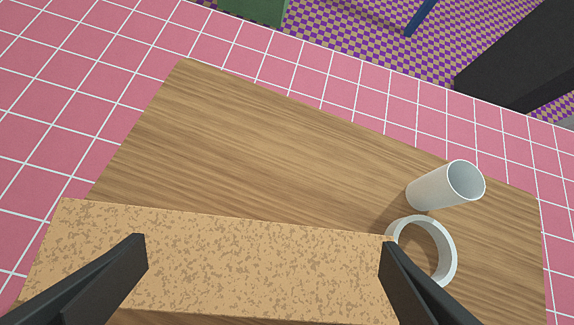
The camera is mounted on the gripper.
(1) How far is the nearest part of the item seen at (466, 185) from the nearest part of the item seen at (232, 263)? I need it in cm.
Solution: 13.4 centimeters
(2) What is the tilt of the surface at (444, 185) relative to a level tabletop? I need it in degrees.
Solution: 90 degrees
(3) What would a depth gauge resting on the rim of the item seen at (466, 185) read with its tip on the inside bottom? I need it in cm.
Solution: 8.0 centimeters
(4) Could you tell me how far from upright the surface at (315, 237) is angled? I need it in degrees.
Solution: 90 degrees
